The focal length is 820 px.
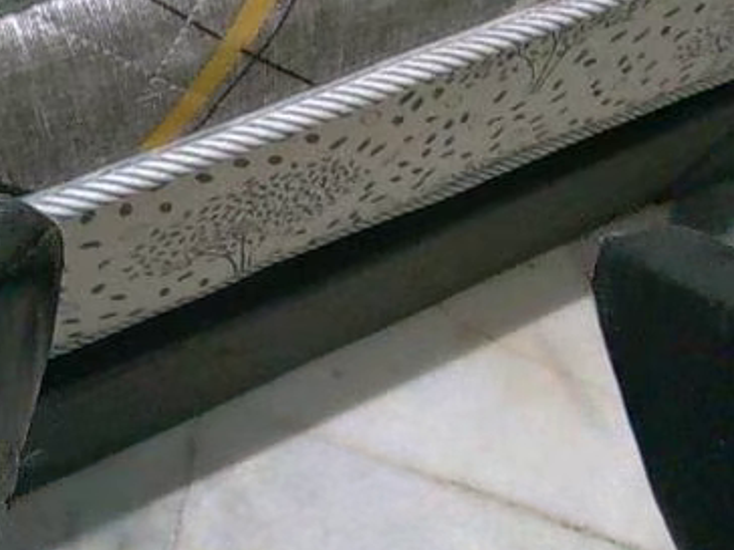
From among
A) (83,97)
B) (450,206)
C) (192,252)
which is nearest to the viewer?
(83,97)

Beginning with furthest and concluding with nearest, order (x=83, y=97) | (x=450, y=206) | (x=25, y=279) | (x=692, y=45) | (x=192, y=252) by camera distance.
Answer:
(x=450, y=206) > (x=692, y=45) > (x=192, y=252) > (x=83, y=97) > (x=25, y=279)

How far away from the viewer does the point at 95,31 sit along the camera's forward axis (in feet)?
0.732

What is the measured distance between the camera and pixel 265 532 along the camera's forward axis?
571 millimetres

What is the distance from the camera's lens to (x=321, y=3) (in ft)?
0.838

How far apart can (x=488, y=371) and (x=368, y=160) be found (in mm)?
342

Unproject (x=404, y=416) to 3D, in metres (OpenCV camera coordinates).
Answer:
(0.025, 0.102, 0.615)

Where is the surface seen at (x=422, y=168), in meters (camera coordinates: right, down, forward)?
(0.024, -0.048, 0.371)

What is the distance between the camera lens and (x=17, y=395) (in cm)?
8.4

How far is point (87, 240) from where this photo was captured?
0.894 ft

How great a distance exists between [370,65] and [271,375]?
336 millimetres

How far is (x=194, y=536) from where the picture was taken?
22.15 inches

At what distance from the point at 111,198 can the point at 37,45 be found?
0.059 meters

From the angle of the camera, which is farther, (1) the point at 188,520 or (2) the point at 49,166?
(1) the point at 188,520

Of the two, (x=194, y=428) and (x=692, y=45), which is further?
(x=194, y=428)

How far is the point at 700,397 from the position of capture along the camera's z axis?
85 millimetres

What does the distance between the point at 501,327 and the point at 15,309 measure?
594 mm

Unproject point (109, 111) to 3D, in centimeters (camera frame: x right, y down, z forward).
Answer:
(-7.8, -5.0, 24.0)

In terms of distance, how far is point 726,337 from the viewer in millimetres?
80

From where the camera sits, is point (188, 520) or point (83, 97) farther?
point (188, 520)

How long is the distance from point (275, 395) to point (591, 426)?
0.769 feet

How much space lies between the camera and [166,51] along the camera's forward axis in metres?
0.238

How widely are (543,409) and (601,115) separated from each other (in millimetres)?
278
